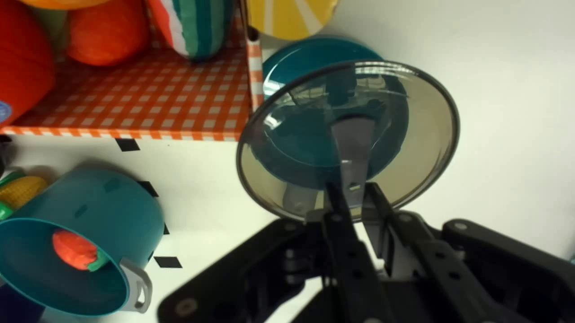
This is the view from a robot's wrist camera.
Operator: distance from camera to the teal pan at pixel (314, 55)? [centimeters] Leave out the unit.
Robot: 20.9
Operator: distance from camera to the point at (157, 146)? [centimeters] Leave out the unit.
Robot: 28.3
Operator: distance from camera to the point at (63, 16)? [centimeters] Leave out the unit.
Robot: 16.7
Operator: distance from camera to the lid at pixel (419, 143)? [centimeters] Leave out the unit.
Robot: 16.4
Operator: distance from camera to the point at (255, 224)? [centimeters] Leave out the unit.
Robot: 32.0
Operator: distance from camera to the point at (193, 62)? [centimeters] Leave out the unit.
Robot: 21.0
